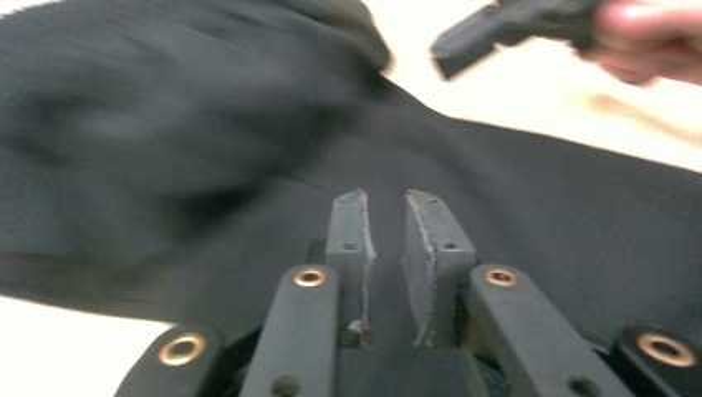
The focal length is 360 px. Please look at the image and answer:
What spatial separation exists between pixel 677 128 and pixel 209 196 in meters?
0.312

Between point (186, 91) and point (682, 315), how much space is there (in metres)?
0.273

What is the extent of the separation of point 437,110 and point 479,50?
0.045 metres

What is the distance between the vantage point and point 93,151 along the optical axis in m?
0.150

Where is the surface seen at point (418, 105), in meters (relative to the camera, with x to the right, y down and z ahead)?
(0.047, -0.066, 0.251)

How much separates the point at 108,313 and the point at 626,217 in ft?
0.897

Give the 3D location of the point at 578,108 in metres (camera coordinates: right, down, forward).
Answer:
(0.164, -0.065, 0.258)

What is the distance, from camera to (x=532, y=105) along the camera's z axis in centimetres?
25.7

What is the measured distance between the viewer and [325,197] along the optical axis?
7.63 inches

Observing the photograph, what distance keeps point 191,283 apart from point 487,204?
0.512 ft

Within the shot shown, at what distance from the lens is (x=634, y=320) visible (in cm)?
17.4

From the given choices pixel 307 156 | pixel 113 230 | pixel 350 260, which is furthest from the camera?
pixel 307 156

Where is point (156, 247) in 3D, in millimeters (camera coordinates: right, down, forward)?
(-86, 21, 158)

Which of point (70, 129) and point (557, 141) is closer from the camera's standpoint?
point (70, 129)

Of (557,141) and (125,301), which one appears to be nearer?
(125,301)

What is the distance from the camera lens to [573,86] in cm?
27.1

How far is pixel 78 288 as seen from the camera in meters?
0.145

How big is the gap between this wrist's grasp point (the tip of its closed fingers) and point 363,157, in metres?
0.107

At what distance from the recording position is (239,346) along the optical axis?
60 mm

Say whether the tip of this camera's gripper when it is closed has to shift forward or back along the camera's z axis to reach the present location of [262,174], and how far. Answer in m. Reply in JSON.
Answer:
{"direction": "forward", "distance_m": 0.077}

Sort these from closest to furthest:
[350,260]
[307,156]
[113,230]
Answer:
[350,260] → [113,230] → [307,156]

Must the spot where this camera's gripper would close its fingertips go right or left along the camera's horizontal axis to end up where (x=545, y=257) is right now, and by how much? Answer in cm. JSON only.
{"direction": "right", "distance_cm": 9.1}

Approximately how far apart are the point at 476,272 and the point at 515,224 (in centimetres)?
13.9

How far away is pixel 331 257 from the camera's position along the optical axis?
0.076 metres

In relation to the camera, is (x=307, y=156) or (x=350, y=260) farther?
(x=307, y=156)

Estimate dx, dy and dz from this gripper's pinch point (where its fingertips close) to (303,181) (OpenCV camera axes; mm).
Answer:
(-36, -17, 85)

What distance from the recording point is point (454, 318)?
0.077 meters
